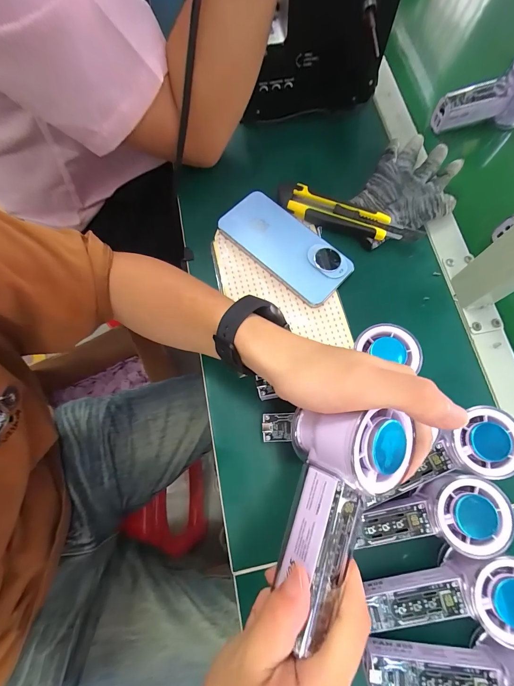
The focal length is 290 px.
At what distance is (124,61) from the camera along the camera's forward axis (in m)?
0.287

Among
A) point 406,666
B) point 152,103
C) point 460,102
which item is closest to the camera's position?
point 406,666

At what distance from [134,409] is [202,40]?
444 mm

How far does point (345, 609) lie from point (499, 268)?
0.325 metres

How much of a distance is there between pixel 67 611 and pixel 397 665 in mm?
399

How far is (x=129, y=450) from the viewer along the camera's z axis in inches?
18.07

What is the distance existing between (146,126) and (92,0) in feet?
0.282

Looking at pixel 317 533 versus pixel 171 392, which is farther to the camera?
pixel 171 392

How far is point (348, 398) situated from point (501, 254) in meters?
0.256

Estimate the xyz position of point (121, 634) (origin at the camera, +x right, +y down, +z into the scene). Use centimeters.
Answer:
(-17.3, 37.6, 35.0)

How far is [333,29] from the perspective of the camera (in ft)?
1.177

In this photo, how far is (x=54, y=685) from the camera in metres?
0.318

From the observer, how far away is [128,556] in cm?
42.6

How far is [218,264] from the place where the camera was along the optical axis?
353 mm

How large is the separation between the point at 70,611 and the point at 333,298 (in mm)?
517

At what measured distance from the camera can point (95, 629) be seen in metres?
0.359

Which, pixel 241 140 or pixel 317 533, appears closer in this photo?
pixel 317 533

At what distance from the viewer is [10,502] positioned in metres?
0.290

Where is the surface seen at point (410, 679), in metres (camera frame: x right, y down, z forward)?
(0.115, 0.252, 0.192)

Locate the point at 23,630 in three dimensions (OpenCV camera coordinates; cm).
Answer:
(-27.5, 34.2, 32.7)

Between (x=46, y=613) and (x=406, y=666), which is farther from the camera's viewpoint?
(x=46, y=613)

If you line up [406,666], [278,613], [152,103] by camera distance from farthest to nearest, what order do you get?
1. [152,103]
2. [406,666]
3. [278,613]

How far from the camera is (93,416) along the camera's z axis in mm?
465
